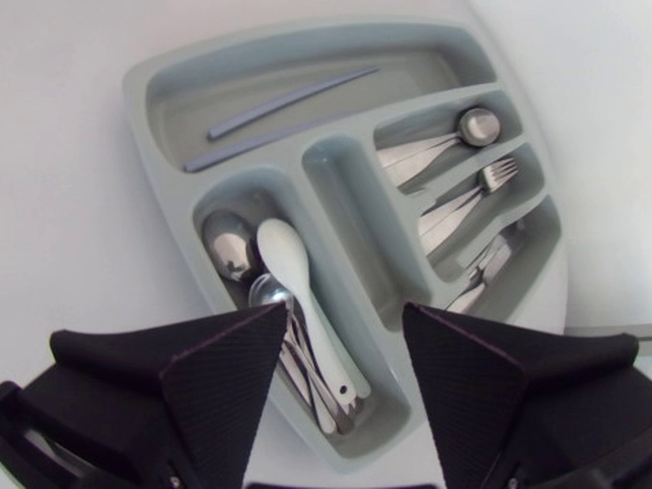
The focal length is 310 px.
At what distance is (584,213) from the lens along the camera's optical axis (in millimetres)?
464

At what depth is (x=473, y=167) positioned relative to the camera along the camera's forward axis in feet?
0.869

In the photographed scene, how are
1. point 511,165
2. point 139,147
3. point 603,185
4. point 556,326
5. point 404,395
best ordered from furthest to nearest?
point 603,185 → point 556,326 → point 511,165 → point 404,395 → point 139,147

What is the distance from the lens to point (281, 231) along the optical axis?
0.568ft

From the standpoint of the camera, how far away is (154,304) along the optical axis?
0.156 meters

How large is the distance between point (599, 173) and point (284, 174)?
1.945 ft

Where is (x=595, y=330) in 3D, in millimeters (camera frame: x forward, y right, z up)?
(367, 460, -160)

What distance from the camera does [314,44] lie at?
0.197 metres

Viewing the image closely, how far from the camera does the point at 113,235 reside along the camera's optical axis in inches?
5.87

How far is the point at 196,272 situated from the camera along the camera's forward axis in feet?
0.466

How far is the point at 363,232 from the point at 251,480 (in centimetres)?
19.2

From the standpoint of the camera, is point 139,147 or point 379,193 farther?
point 379,193

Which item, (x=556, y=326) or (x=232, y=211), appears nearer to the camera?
(x=232, y=211)

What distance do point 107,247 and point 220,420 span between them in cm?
13.2

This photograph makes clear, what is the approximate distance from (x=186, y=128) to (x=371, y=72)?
6.91 inches

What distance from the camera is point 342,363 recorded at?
0.640 feet

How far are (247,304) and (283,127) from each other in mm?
123

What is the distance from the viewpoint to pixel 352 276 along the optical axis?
6.69 inches

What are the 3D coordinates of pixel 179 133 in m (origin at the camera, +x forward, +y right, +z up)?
(0.172, -0.094, 0.069)

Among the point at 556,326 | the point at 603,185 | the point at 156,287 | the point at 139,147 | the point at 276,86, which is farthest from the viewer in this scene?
the point at 603,185

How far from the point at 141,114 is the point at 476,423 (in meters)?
0.193

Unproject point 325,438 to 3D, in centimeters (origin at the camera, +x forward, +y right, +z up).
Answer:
(16.2, -0.2, -11.8)

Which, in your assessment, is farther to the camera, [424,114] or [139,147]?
[424,114]
